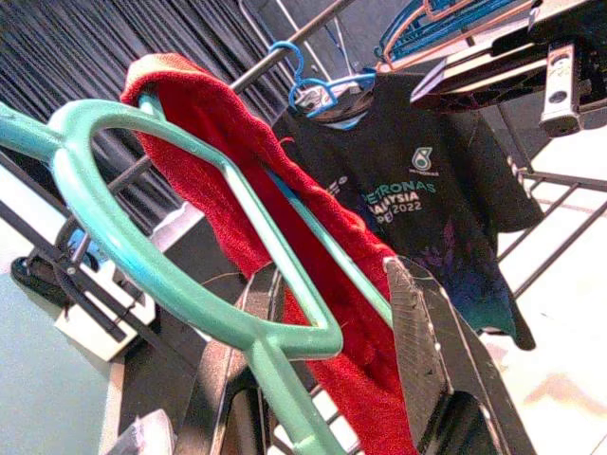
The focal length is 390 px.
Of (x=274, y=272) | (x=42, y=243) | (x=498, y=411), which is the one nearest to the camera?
(x=498, y=411)

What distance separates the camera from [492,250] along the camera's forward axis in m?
0.658

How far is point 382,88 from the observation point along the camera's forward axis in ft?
1.826

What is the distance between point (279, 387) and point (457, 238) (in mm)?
628

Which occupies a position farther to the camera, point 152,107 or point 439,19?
point 439,19

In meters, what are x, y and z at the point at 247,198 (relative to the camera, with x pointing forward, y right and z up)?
(0.135, -0.021, 0.010)

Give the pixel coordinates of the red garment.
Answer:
[211,197]

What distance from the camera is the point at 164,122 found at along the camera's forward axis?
12.4cm

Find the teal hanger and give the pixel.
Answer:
(189, 294)

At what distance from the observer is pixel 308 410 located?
0.066 meters

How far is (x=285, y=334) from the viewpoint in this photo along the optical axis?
78mm

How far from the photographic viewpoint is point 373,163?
0.618 metres

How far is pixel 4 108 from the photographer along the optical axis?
7.0cm

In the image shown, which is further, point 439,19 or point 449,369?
point 439,19

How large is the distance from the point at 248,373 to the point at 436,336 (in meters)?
0.037

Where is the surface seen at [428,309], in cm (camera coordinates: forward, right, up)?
(8.2, 2.5, -1.8)

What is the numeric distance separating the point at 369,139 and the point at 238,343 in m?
0.562

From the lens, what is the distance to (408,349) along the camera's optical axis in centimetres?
8.6
